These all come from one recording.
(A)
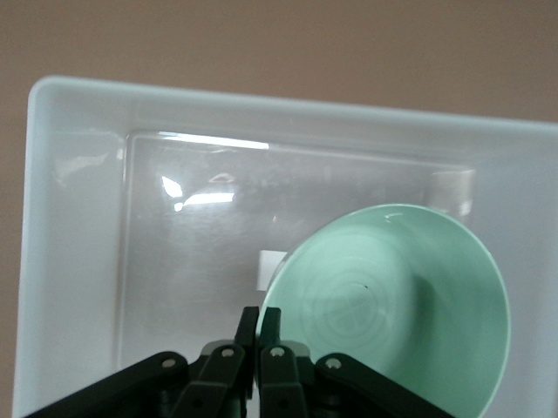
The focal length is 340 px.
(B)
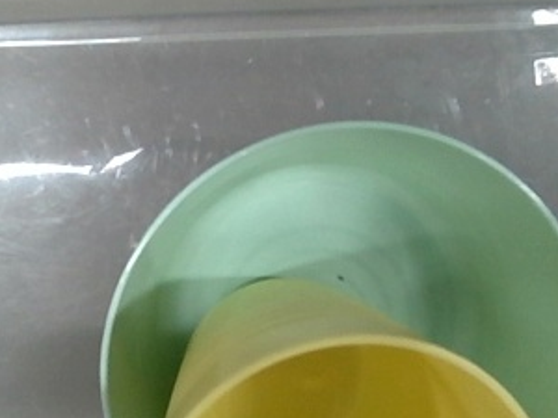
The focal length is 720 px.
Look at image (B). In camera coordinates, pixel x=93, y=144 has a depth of 20.4 cm.
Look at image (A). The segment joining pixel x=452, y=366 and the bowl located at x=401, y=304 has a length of 3.8 cm.
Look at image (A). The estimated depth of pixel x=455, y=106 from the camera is 29.0 cm.
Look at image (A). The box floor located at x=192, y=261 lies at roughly 29.3 cm from the camera.
